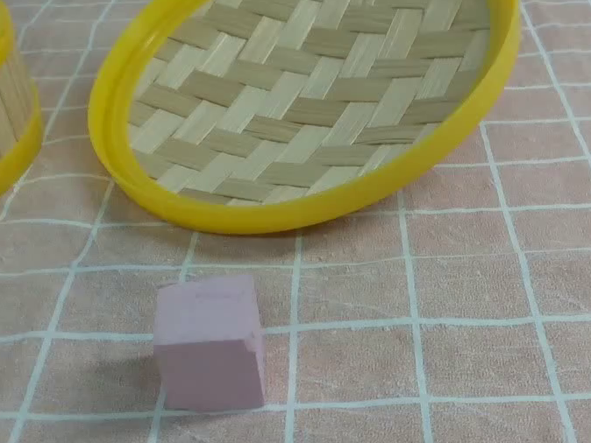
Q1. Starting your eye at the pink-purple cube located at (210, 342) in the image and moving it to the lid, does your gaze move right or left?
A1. right

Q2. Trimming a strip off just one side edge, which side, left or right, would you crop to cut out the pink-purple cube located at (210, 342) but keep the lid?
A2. left

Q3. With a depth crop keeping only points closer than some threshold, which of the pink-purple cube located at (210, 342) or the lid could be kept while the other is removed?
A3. the pink-purple cube

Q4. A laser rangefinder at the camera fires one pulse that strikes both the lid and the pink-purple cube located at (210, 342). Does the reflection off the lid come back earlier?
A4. no

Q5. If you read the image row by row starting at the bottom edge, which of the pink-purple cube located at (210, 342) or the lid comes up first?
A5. the pink-purple cube

